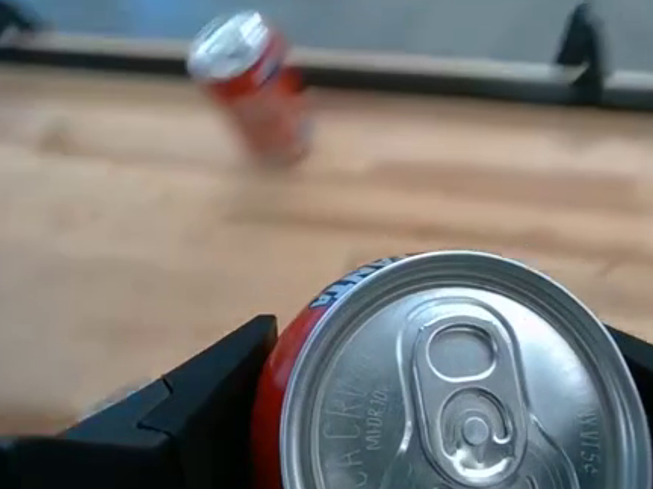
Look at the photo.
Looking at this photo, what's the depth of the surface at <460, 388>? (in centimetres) Around 6.5 centimetres.
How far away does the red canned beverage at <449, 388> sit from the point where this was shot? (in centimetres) Around 6.5 centimetres.
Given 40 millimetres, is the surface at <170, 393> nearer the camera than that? No.
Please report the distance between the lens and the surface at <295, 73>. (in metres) Around 0.480 metres.
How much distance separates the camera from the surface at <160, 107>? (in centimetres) Around 51.1 centimetres.
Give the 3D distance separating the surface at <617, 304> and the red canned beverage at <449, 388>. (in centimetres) Around 35.6 centimetres.
